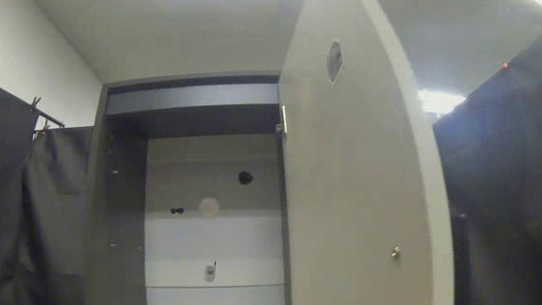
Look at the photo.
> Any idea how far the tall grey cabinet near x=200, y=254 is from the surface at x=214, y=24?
About 2092 mm.
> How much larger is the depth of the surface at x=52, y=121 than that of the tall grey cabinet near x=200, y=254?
About 749 mm.
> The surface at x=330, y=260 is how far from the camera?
About 267 mm.
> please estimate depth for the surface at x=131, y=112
About 571 mm.
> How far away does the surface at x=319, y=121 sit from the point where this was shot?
About 331 mm.
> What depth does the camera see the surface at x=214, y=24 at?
About 2212 mm.
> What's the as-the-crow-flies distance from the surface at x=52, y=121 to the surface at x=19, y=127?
About 332 mm.
